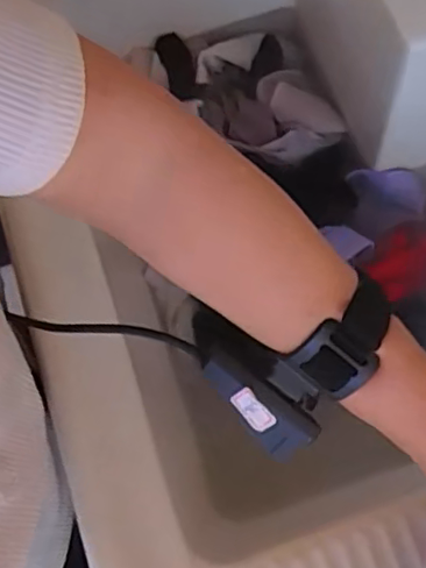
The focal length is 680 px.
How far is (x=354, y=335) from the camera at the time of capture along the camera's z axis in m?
0.31

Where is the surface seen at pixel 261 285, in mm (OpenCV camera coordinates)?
(22, 1, 301)

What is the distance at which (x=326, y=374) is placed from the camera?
1.046ft

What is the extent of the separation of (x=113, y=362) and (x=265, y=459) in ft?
0.52

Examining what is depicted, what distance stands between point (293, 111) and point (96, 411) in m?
0.30

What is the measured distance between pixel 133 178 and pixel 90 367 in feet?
0.54

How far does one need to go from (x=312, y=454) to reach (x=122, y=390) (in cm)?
16.8

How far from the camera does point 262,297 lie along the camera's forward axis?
30.4cm

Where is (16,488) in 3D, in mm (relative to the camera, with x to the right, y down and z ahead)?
(-94, 99, 336)

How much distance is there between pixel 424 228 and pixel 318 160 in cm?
10.4

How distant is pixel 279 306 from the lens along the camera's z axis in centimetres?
30.5

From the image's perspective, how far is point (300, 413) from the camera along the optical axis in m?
0.34

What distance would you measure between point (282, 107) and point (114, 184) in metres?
0.32

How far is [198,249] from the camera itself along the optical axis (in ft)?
0.98

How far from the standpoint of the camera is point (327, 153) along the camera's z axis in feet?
1.86

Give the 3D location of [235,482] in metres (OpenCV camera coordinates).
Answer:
(0.018, 0.147, 0.507)

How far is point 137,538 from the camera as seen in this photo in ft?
1.33

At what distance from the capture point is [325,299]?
0.31 metres
